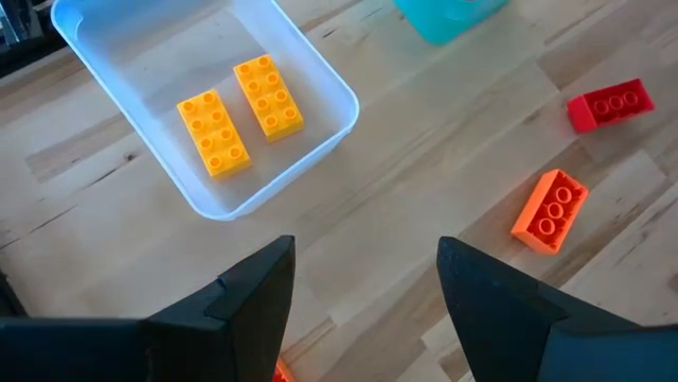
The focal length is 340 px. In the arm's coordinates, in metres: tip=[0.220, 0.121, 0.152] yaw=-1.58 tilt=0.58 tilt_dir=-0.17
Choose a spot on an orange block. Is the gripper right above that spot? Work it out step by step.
Orange block: pixel (552, 208)
Where the gripper would land: (332, 265)
Gap right in the picture ≈ 0.184 m
Gap up in the picture ≈ 0.047 m
Picture right, in the arm's axes = (cos(yaw), sin(yaw)) = (cos(-1.58), sin(-1.58)) = (-0.009, -1.000)
Picture up, in the arm's axes = (-sin(yaw), cos(yaw)) = (1.000, -0.009)
Move = gap right * picture right + gap up * picture up = 0.184 * (-0.009, -1.000) + 0.047 * (1.000, -0.009) = (0.045, -0.184) m
Target = tip + move = (0.220, 0.121) + (0.045, -0.184) = (0.265, -0.063) m
Distance to move = sqrt(0.045^2 + (-0.184)^2) = 0.189 m
Lined up (within 0.02 m)? 0.189 >= 0.02, so no
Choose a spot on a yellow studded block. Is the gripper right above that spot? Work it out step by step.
Yellow studded block: pixel (260, 79)
Where the gripper would land: (332, 265)
Gap right in the picture ≈ -0.061 m
Gap up in the picture ≈ 0.144 m
Picture right, in the arm's axes = (cos(yaw), sin(yaw)) = (cos(-1.58), sin(-1.58)) = (-0.009, -1.000)
Picture up, in the arm's axes = (-sin(yaw), cos(yaw)) = (1.000, -0.009)
Move = gap right * picture right + gap up * picture up = -0.061 * (-0.009, -1.000) + 0.144 * (1.000, -0.009) = (0.145, 0.060) m
Target = tip + move = (0.220, 0.121) + (0.145, 0.060) = (0.365, 0.181) m
Distance to move = sqrt(0.145^2 + 0.060^2) = 0.157 m
Lined up (within 0.02 m)? 0.157 >= 0.02, so no
